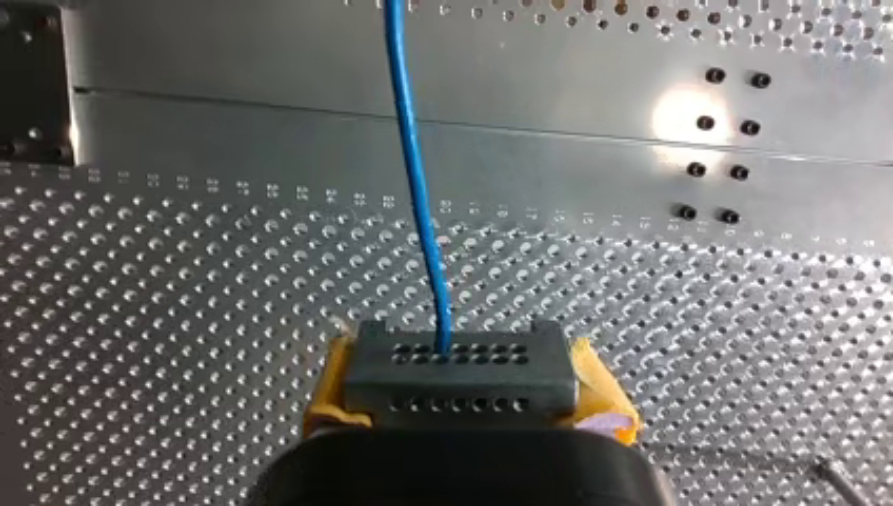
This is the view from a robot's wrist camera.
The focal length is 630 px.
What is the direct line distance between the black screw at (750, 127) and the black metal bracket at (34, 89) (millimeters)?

~468 mm.

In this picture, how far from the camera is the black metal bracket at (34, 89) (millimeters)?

~411 mm.

